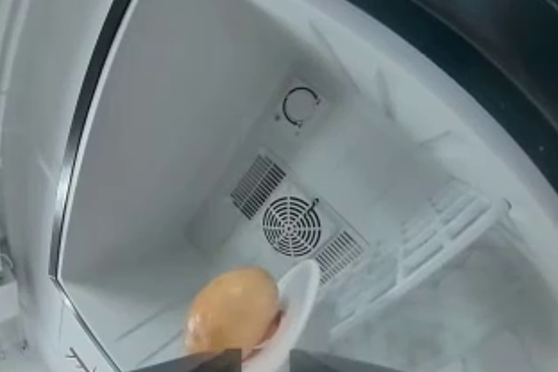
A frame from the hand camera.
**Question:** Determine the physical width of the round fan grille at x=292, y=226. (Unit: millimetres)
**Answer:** ~79 mm

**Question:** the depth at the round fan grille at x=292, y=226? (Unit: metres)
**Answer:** ~0.35 m

